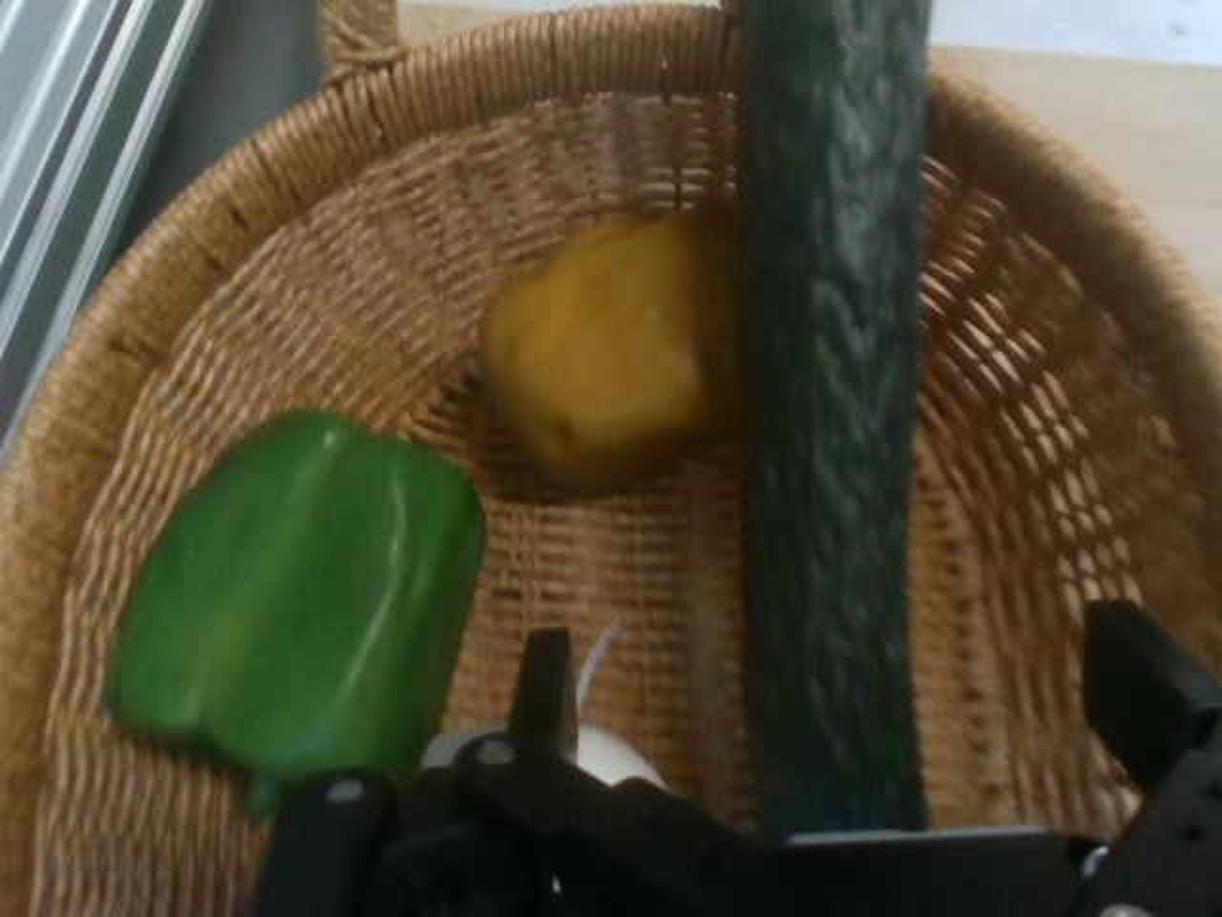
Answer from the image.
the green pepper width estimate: 7.0 cm.
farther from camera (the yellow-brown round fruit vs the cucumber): The yellow-brown round fruit.
